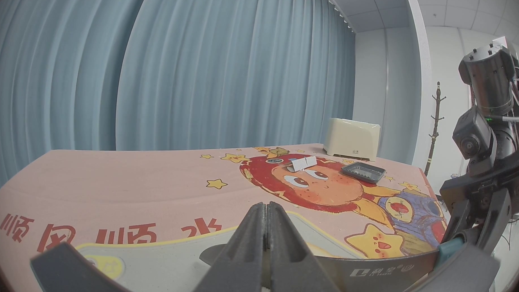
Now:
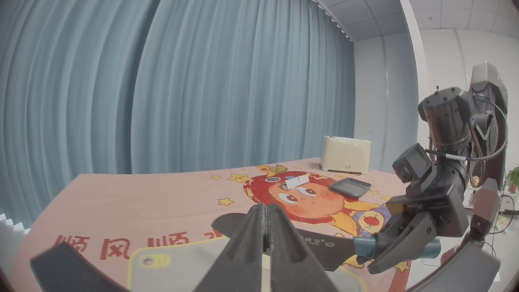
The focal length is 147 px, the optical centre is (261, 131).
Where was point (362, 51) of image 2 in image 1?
[363, 43]
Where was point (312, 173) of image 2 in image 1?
[318, 156]
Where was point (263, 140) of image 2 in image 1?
[260, 125]
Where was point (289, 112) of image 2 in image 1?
[288, 97]
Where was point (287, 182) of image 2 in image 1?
[293, 163]
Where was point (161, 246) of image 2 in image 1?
[114, 244]
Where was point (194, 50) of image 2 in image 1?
[190, 25]
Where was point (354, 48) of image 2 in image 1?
[356, 40]
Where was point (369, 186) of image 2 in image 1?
[383, 171]
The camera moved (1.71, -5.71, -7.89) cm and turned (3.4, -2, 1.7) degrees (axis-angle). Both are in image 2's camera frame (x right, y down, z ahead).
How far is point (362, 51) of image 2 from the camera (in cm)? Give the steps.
Match in image 1: (363, 43)
Lens distortion: too large to triangulate
Depth by eye ≈ 239.7 cm
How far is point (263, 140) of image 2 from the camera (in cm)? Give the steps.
Match in image 1: (260, 125)
Lens distortion: small
Without the rotation = (260, 125) rotated by (-3.4, 2, -1.7) degrees = (265, 134)
Shift in y = 134 - 140 = -6 px, too small to triangulate
Depth by eye ≈ 131.6 cm
